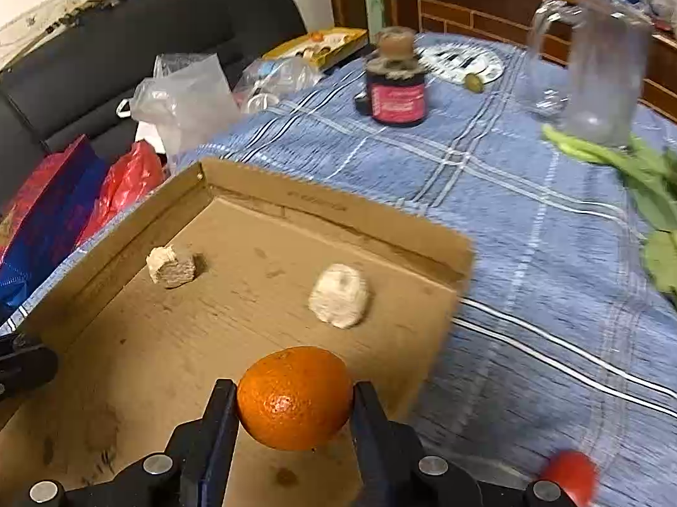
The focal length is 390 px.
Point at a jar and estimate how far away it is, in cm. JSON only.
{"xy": [395, 91], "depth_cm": 29.6}
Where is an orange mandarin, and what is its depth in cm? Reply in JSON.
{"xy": [295, 399], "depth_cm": 10.1}
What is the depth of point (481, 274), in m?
0.213
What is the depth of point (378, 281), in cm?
22.1
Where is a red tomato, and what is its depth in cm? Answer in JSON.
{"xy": [572, 477], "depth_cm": 11.6}
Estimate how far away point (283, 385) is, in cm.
10.4
